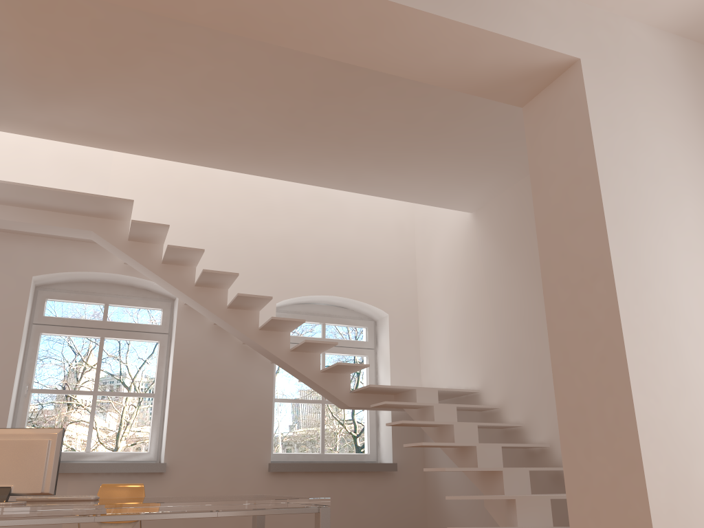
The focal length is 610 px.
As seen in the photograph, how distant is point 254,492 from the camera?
225 inches

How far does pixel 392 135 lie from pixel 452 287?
2.18 metres

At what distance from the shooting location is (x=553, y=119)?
341 cm

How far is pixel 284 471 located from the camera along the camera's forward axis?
581cm

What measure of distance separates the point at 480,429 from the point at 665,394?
301 centimetres

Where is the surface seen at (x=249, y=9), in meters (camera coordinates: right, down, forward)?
(-0.49, -1.21, 2.91)

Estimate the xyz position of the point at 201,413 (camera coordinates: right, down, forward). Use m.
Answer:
(-1.42, 1.41, 5.76)

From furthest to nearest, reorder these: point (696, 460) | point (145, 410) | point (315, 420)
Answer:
point (315, 420), point (145, 410), point (696, 460)

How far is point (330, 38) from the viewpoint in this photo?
3097mm

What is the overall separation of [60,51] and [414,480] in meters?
5.05

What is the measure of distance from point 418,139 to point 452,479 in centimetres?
332

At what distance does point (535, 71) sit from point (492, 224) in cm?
258

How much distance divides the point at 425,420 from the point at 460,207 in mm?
2120

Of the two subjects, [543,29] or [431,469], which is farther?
[431,469]

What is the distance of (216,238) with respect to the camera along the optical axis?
6.35 meters

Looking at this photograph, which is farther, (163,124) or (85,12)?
(163,124)

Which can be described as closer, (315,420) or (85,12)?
(85,12)

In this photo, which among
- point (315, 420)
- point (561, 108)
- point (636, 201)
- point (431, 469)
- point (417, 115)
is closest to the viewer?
point (636, 201)

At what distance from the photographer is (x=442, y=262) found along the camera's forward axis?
663 centimetres

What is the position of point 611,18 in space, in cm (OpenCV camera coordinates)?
(148, -140, 348)

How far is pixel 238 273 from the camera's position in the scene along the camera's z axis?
514 cm

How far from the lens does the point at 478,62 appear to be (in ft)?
10.8

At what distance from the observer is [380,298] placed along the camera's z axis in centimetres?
687
